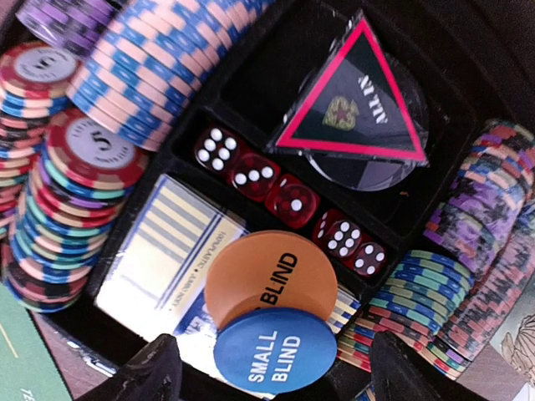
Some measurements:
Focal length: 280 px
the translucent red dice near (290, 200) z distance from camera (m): 0.104
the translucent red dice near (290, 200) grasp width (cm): 1.8
